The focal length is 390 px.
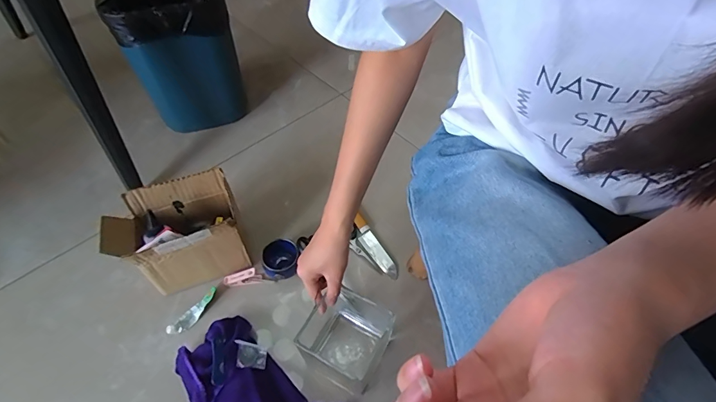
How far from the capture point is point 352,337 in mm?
583

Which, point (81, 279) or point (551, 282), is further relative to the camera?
point (81, 279)

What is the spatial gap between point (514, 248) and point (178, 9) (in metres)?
0.65

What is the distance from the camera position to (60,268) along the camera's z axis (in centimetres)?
65.9

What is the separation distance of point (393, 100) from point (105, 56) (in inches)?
48.15

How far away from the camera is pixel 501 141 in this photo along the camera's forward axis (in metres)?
0.34

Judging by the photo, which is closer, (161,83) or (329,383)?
(329,383)

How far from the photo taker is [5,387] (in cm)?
53.8

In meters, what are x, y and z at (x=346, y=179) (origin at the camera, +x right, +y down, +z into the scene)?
(-0.013, -0.026, 0.473)

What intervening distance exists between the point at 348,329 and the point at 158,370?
0.28 metres

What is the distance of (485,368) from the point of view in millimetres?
176

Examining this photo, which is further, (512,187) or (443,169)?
(443,169)

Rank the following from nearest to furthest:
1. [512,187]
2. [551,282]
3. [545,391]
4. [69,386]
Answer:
1. [545,391]
2. [551,282]
3. [512,187]
4. [69,386]

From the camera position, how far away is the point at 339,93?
36.14 inches

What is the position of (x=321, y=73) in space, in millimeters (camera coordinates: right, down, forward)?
(-91, -314, 972)

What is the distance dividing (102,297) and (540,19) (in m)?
0.70

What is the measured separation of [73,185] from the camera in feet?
2.66

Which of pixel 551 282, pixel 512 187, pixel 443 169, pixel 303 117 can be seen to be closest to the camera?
pixel 551 282

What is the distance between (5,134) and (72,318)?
0.87 metres

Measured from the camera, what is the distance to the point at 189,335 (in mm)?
594

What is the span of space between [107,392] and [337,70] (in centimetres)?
77.7

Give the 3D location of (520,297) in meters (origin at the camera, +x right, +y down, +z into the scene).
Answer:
(0.076, 0.046, 0.186)

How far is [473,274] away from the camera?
25.7cm
